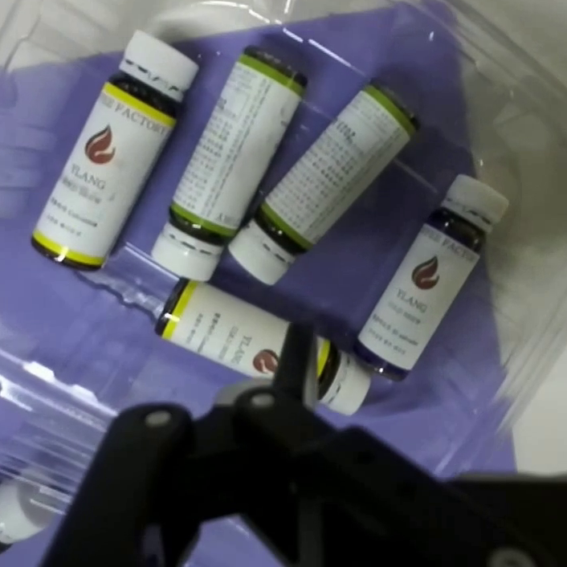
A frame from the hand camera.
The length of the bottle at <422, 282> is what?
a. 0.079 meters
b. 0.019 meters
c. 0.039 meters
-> a. 0.079 meters
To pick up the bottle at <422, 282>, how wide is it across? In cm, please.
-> 2.3 centimeters
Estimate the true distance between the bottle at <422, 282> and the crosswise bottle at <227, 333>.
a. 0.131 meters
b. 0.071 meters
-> b. 0.071 meters
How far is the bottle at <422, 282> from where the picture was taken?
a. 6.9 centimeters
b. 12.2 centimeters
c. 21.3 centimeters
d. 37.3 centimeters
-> c. 21.3 centimeters
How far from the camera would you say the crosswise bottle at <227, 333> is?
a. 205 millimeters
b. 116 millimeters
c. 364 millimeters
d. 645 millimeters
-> a. 205 millimeters
